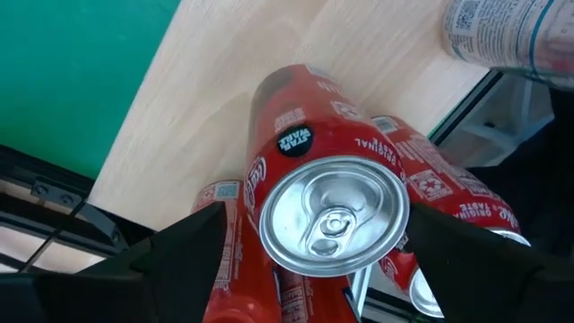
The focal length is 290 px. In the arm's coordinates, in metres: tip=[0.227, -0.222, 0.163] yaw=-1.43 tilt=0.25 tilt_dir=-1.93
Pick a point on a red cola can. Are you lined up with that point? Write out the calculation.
Red cola can: at (332, 215)
Spot straight below the gripper: (316, 214)
Offset right in the image ≈ 0.000 m
Offset up in the image ≈ 0.009 m
Image right, in the arm's axes = (cos(yaw), sin(yaw)) = (cos(-1.43), sin(-1.43)) = (0.140, -0.990)
Image up, in the arm's axes = (-sin(yaw), cos(yaw)) = (0.990, 0.140)
Move = offset right · image right + offset up · image up = 0.000 · (0.140, -0.990) + 0.009 · (0.990, 0.140) = (0.009, 0.001) m
New position = tip + move = (0.227, -0.222) + (0.009, 0.001) = (0.236, -0.221) m
Length of the move = √(0.009² + 0.001²) = 0.009 m
Lined up (within 0.02 m)? 0.009 < 0.02, so yes
